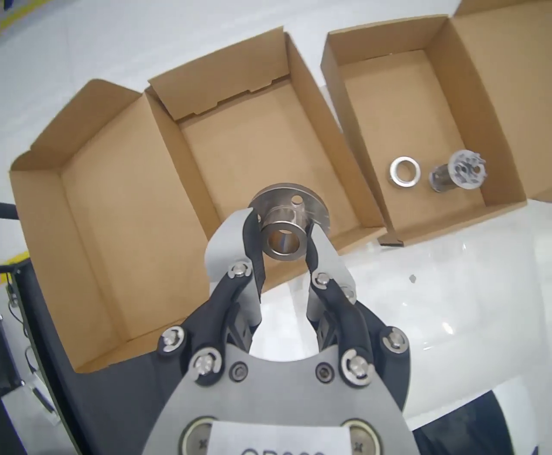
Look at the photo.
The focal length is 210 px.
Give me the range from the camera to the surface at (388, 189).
319 millimeters

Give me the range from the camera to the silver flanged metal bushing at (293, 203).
139 millimeters

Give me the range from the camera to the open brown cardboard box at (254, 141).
326 millimeters

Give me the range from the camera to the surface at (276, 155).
324 millimeters

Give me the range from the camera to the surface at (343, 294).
83 millimeters

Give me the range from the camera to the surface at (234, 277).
91 millimeters

